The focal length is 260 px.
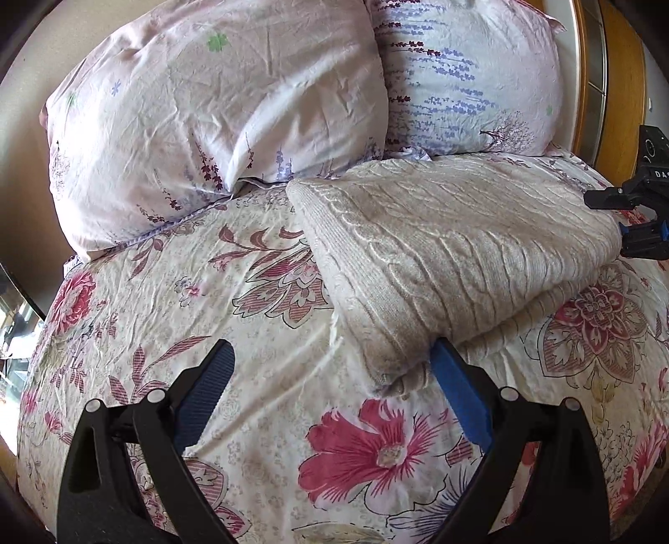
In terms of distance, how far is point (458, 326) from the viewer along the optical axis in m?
0.10

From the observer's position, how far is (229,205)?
0.29 m

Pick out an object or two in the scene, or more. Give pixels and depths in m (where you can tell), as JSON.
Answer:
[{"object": "cream cable-knit sweater", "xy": [452, 251]}, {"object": "floral bed cover", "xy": [209, 301], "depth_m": 0.191}, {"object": "wooden headboard", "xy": [619, 83]}]

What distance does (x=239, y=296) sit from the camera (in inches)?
7.54

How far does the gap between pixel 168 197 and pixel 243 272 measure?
157mm

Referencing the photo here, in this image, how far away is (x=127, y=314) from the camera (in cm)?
19.3

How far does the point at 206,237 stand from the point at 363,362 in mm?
227

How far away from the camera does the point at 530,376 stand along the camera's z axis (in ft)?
0.36

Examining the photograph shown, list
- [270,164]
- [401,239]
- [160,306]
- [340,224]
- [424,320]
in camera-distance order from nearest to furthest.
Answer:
[424,320] < [401,239] < [340,224] < [160,306] < [270,164]

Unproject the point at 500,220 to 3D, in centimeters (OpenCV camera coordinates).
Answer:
(10.9, -3.4, 13.9)

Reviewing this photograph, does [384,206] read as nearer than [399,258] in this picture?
No

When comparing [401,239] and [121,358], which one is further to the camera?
[121,358]

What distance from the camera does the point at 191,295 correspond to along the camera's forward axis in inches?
7.85

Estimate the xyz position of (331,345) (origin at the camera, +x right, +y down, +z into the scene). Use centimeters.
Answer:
(-0.1, 4.2, 14.6)

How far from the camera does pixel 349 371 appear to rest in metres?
0.14

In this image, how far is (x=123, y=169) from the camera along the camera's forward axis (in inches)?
7.99

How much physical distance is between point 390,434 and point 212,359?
0.301 ft

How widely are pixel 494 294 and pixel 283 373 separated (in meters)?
0.12
